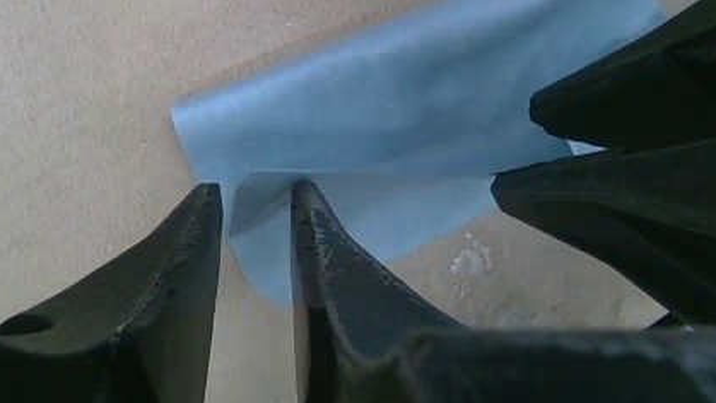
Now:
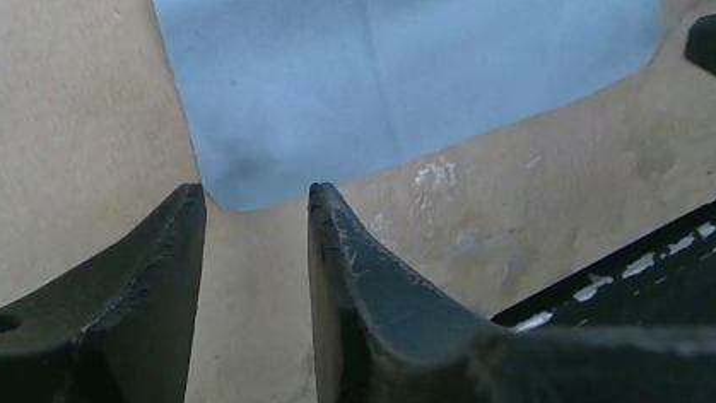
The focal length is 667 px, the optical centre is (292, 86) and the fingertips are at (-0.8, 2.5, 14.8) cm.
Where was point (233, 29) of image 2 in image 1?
[255, 146]
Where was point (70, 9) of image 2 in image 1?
[98, 144]
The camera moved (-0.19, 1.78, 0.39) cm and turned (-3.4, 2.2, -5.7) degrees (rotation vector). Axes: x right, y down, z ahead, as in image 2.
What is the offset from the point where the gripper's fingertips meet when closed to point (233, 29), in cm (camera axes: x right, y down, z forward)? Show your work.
Match in image 1: (255, 146)
Lens distortion: small
Corrected for the turn = (255, 146) rotated by (3.4, -2.2, 5.7) degrees = (226, 101)
Parallax in y = 101 - 29 = 72 px
Pixels from centre = 101 - 86 = 15 px
Depth = (focal length × move down - pixels from centre × move ahead) / parallax = (667 × 1.78 - 15 × 0.39) / 72 = (1187.26 - 5.85) / 72 = 1181.41 / 72 = 16.4 cm
Right of the camera = (x - centre x) × depth / focal length = (233 - 292) × 16.4 / 667 = -1.5 cm
Down from the camera = (y - centre y) × depth / focal length = (29 - 86) × 16.4 / 667 = -1.4 cm
Offset = (right, down, depth) - fingertips = (-1.5, -1.4, 16.4) - (-0.8, 2.5, 14.8) = (-0.7, -3.9, 1.6) cm
Is that point where the fingertips would close? no
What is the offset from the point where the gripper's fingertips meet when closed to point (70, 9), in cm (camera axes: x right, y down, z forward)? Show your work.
Match in image 1: (98, 144)
Lens distortion: small
Corrected for the turn = (98, 144) rotated by (3.4, -2.2, 5.7) degrees = (68, 84)
Parallax in y = 84 - 9 = 75 px
Pixels from centre = 84 - 86 = -2 px
Depth = (focal length × move down - pixels from centre × move ahead) / parallax = (667 × 1.78 - (-2) × 0.39) / 75 = (1187.26 - (-0.78)) / 75 = 1188.04 / 75 = 15.8 cm
Right of the camera = (x - centre x) × depth / focal length = (70 - 292) × 15.8 / 667 = -5.3 cm
Down from the camera = (y - centre y) × depth / focal length = (9 - 86) × 15.8 / 667 = -1.8 cm
Offset = (right, down, depth) - fingertips = (-5.3, -1.8, 15.8) - (-0.8, 2.5, 14.8) = (-4.5, -4.3, 1.0) cm
Is that point where the fingertips would close? no
